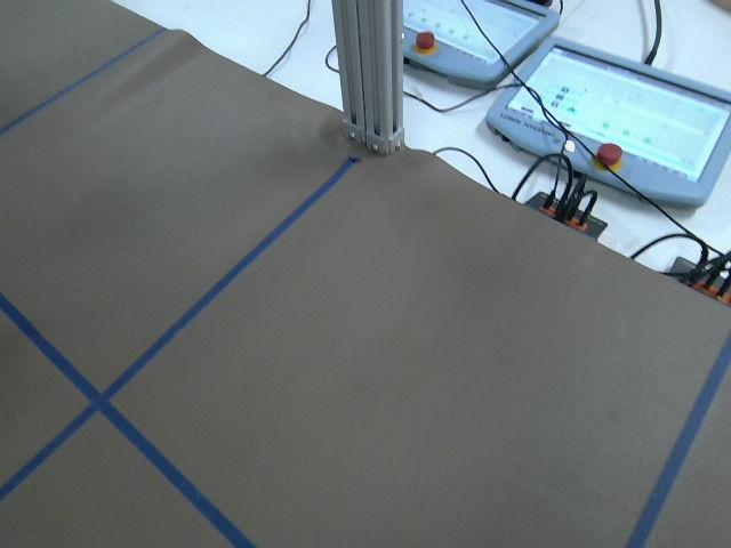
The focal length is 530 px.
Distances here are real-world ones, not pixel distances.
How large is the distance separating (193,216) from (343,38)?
0.237 metres

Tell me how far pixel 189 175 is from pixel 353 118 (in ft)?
0.643

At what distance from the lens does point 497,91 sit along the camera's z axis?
2.613 ft

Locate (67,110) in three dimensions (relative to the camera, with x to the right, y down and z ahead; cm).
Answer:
(-38.3, -20.8, 67.6)

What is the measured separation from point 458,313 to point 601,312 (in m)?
0.126

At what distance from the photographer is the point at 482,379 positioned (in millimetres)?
442

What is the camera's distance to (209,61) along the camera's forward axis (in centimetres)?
71.9

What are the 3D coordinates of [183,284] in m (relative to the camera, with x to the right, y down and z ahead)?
(-0.178, 0.012, 0.513)

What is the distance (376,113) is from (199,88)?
10.72 inches

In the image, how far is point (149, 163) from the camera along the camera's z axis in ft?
2.005

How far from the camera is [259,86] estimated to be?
2.231 ft

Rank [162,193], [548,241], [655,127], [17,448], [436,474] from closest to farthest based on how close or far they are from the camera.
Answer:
[436,474], [17,448], [548,241], [162,193], [655,127]

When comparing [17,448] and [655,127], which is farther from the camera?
[655,127]

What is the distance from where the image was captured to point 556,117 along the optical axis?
72.6 centimetres

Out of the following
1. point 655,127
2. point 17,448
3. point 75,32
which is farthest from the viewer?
point 75,32

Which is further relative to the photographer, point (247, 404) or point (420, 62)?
point (420, 62)

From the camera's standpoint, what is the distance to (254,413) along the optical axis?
436 mm

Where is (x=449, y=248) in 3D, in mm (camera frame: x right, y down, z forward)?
(81, -24, 520)

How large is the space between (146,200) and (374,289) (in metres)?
0.277

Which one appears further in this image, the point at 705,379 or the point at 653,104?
the point at 653,104

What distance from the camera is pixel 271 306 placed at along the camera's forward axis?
1.617 feet

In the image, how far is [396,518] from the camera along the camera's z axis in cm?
38.5

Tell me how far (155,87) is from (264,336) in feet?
1.358
